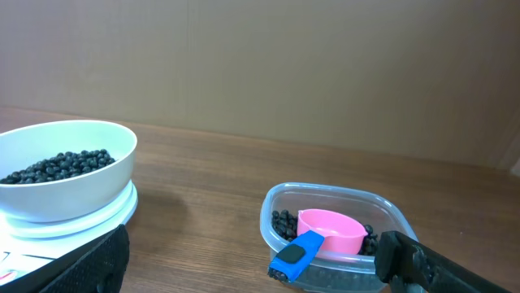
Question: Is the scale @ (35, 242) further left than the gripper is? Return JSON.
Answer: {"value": true}

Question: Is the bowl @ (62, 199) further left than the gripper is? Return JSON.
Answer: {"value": true}

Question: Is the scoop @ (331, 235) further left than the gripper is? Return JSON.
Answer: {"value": false}

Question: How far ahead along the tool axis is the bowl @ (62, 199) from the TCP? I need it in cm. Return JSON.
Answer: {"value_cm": 14}

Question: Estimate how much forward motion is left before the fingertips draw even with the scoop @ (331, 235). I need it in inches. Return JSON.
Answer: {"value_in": 5}

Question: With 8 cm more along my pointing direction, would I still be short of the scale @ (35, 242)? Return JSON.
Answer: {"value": true}

